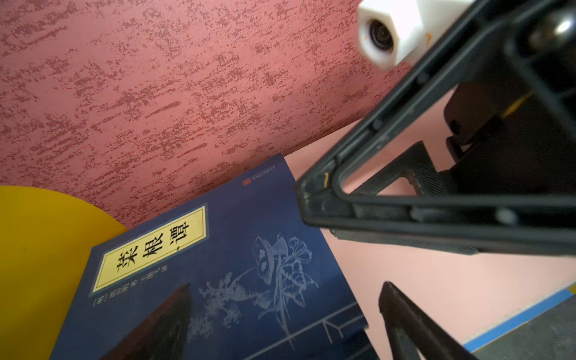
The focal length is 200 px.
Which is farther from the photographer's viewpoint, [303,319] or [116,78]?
[116,78]

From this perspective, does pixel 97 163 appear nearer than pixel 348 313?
No

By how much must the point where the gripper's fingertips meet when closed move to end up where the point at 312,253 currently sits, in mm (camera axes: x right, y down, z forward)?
(17, -9, 28)

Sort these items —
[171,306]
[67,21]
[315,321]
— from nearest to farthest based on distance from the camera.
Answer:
[171,306] < [315,321] < [67,21]

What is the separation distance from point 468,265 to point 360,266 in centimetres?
6.1

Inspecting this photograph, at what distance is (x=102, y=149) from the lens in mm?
367

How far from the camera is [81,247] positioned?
0.181 m

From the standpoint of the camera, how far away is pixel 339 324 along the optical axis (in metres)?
0.097

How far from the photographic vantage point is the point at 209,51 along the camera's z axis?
0.338 meters

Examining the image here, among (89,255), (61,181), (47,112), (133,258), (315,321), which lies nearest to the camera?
(315,321)

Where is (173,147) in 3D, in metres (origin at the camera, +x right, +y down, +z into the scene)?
(-0.224, -0.059, 0.404)

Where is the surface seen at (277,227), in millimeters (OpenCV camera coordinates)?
(-5, 31, 140)

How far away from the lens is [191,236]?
0.516 ft

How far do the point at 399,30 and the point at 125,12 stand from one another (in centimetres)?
36.5

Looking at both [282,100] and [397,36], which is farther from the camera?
[282,100]

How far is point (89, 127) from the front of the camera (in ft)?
1.124

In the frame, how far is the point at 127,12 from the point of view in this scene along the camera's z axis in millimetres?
283

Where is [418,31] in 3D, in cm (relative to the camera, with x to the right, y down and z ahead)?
(6.7, -7.0, 10.3)

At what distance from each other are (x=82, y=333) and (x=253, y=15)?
0.406m

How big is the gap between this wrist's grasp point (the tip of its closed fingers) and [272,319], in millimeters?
22

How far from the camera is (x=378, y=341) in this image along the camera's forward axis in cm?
11.0

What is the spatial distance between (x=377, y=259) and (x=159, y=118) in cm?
40.2

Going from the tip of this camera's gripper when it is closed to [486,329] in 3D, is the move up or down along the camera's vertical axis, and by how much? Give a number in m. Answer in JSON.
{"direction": "down", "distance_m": 0.019}

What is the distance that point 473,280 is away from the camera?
0.378ft

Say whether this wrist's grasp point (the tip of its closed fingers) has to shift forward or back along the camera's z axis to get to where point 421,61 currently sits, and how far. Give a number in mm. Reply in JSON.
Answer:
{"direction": "back", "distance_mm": 40}

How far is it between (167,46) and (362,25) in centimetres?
32.1

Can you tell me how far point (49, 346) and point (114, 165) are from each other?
33.1 cm
